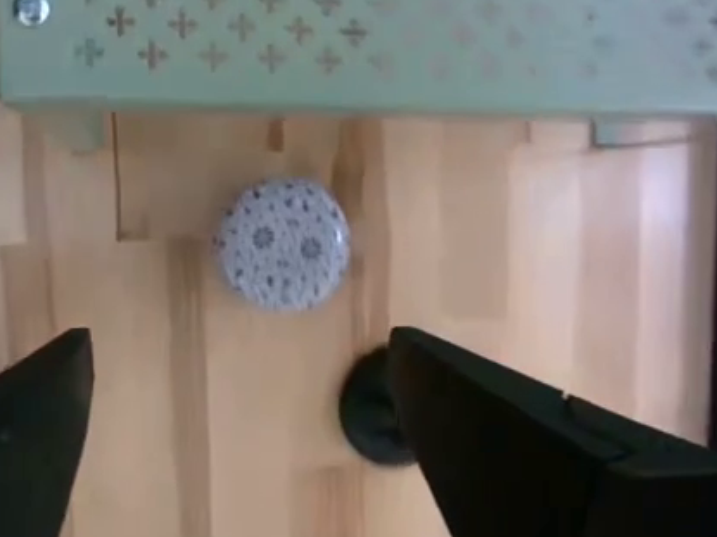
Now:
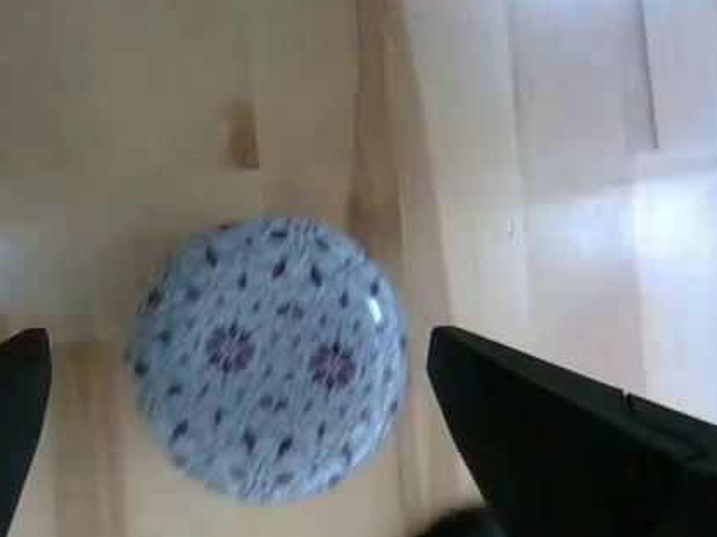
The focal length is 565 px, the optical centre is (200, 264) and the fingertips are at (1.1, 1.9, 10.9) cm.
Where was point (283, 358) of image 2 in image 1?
[288, 243]
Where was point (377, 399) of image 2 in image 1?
[331, 267]
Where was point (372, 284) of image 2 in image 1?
[332, 212]
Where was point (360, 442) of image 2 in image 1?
[323, 286]
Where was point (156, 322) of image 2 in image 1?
[230, 223]
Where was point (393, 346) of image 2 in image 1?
[343, 243]
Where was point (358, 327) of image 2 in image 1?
[324, 232]
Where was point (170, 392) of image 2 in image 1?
[235, 255]
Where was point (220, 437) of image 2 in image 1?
[257, 277]
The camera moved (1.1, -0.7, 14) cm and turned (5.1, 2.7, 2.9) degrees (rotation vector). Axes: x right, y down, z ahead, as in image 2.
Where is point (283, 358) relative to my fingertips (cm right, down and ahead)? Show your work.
Match in image 1: (288, 243)
Lens distortion: small
Corrected for the turn = (288, 243) rotated by (-5.1, -2.7, -2.9) degrees = (261, 290)
Disparity in y = 290 − 358 = -68 px
Pixels from centre = 290 − 264 = 26 px
Depth = (focal length × move down − pixels from centre × move ahead) ÷ disparity = (565 × (-0.7) − 26 × 14) ÷ (-68) = (-395.5 − 364) ÷ (-68) = -759.5 ÷ (-68) = 11.2 cm
Right of the camera = (x − centre x) × depth ÷ focal length = (283 − 200) × 11.2 ÷ 565 = 1.6 cm
Down from the camera = (y − centre y) × depth ÷ focal length = (358 − 264) × 11.2 ÷ 565 = 1.9 cm
From the fingertips = (right, down, depth) − fingertips = (1.6, 1.9, 11.2) − (1.1, 1.9, 10.9) = (0.5, 0.0, 0.3) cm
Between the fingers? yes
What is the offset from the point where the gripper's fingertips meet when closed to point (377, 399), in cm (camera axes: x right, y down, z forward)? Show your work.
Match in image 1: (331, 267)
Lens distortion: small
Corrected for the turn = (331, 267) rotated by (-5.1, -2.7, -2.9) degrees = (305, 311)
Disparity in y = 311 − 399 = -88 px
Pixels from centre = 311 − 264 = 47 px
Depth = (focal length × move down − pixels from centre × move ahead) ÷ disparity = (565 × (-0.7) − 47 × 14) ÷ (-88) = (-395.5 − 658) ÷ (-88) = -1053.5 ÷ (-88) = 12.0 cm
Right of the camera = (x − centre x) × depth ÷ focal length = (377 − 200) × 12.0 ÷ 565 = 3.8 cm
Down from the camera = (y − centre y) × depth ÷ focal length = (399 − 264) × 12.0 ÷ 565 = 2.9 cm
From the fingertips = (right, down, depth) − fingertips = (3.8, 2.9, 12.0) − (1.1, 1.9, 10.9) = (2.7, 1.0, 1.1) cm
Between the fingers? maybe
